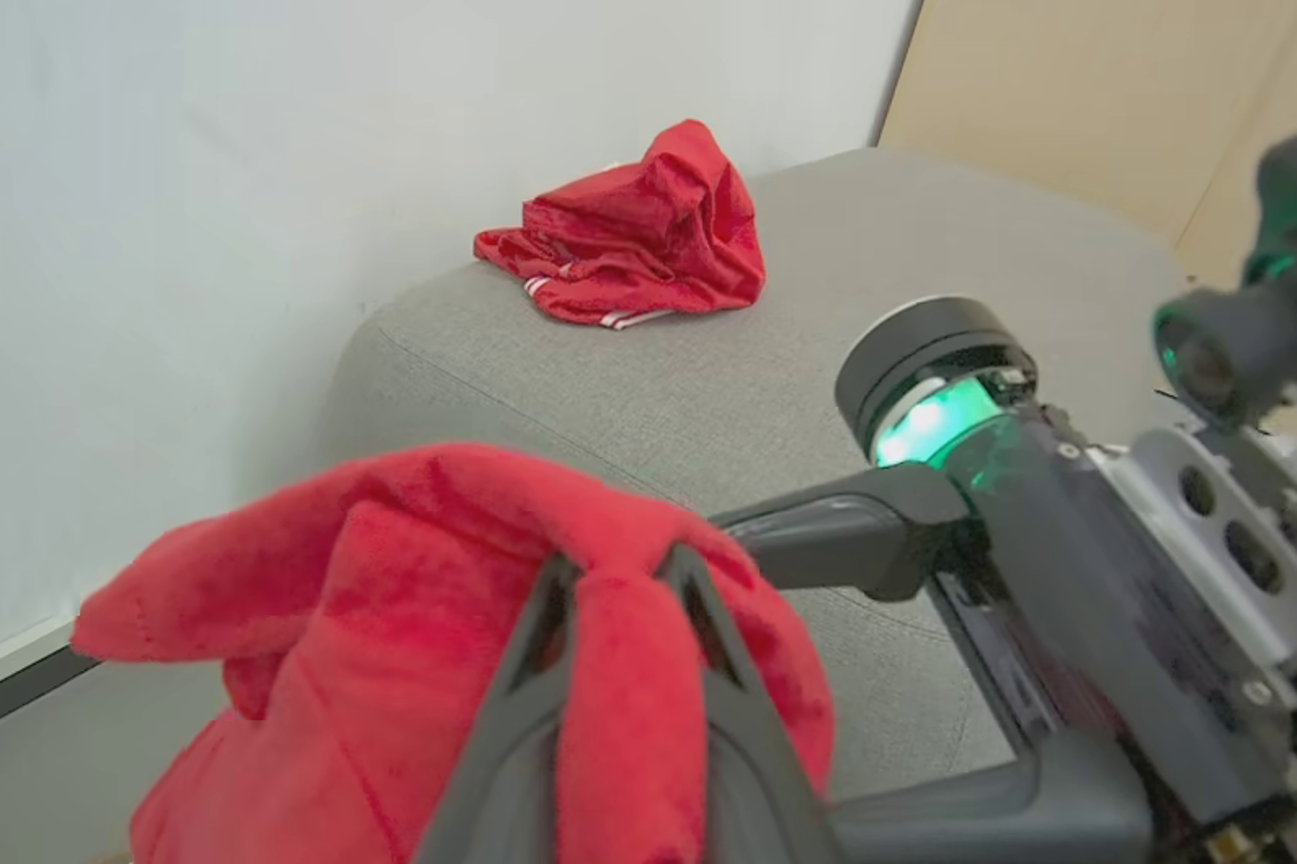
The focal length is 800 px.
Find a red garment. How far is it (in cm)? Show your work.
Position in the image: (636, 249)
Edge pixels: (537, 305), (749, 195)
Apparent span = sqrt((749 - 537)^2 + (305 - 195)^2) = 239 px
True span: about 17.7 cm
Distance = focal length * true span / apparent span = 800 * 17.7 / 239 = 59.2 cm
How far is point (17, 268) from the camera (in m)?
0.53
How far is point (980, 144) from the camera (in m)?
1.52
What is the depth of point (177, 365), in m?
0.65
